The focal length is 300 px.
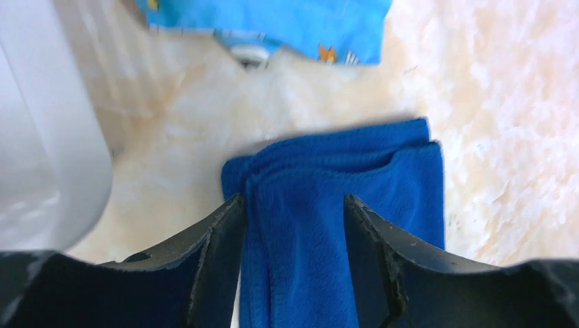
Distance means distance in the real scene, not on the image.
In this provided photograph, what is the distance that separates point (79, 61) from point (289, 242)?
136mm

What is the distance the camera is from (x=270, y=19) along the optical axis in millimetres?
150

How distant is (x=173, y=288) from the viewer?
0.199 feet

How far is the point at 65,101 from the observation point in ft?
0.415

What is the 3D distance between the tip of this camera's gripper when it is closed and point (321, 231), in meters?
0.040

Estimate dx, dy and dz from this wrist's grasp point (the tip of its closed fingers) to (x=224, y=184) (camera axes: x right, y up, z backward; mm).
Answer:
(-37, 8, -9)

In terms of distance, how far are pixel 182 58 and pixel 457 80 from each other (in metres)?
0.194

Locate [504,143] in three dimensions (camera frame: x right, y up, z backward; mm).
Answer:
(177, 17, -247)

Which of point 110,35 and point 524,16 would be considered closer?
point 110,35

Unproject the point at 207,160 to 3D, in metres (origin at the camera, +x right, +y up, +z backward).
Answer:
(-0.045, 0.002, -0.155)

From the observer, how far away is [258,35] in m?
0.149

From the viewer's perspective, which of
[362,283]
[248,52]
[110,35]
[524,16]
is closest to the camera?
[362,283]

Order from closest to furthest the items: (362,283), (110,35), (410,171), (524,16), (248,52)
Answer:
1. (362,283)
2. (110,35)
3. (248,52)
4. (410,171)
5. (524,16)

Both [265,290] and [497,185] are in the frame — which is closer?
[265,290]

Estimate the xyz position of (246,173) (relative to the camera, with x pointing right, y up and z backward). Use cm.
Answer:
(-2.6, -0.5, -16.0)

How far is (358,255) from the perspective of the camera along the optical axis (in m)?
0.118

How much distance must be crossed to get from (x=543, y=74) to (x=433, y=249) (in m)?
0.276

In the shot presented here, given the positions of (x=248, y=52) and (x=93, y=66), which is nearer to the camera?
(x=93, y=66)

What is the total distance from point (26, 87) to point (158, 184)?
0.214ft

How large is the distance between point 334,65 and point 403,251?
129mm

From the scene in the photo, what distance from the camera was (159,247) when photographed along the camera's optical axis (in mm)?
82

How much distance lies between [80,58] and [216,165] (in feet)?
0.249

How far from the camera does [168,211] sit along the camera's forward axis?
14.9 centimetres

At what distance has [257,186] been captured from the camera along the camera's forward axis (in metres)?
0.161

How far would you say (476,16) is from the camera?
0.223 m

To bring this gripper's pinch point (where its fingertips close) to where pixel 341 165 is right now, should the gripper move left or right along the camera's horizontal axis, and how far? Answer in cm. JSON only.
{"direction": "right", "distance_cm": 2.9}

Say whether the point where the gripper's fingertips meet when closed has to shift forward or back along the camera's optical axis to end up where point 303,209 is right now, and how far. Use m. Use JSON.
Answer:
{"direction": "forward", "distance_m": 0.024}
